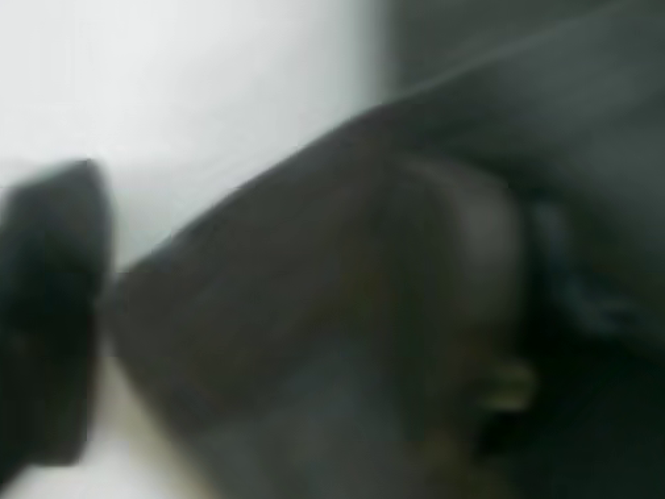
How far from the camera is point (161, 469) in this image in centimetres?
11.4

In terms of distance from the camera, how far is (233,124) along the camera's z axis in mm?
114

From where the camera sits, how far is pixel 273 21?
0.374 feet

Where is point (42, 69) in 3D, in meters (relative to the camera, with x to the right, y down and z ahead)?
(-0.045, -0.028, 0.107)

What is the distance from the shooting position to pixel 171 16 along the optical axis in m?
0.11

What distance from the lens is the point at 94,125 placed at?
109 mm

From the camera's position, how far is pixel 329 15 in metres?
0.12

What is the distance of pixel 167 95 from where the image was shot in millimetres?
111

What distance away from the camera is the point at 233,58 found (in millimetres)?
113

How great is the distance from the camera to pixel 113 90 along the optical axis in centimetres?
11.0
